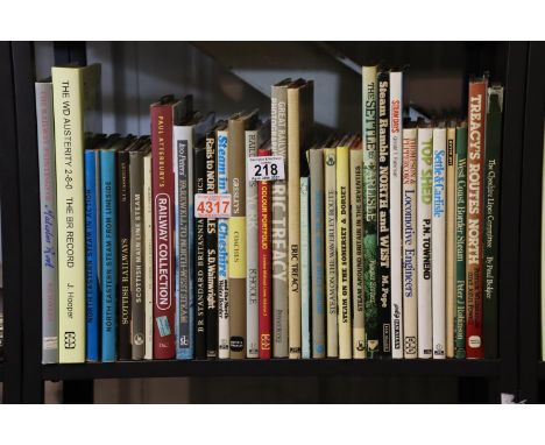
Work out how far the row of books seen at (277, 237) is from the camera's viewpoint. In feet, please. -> 5.1 ft
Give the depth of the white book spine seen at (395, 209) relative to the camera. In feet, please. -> 5.0 ft
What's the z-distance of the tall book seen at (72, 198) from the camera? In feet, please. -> 5.0 ft
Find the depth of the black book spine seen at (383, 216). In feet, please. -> 5.0 ft
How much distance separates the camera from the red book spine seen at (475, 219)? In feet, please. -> 5.0 ft
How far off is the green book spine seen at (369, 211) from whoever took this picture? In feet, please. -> 5.0 ft
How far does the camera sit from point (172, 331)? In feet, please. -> 5.1 ft
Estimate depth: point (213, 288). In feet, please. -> 5.1 ft
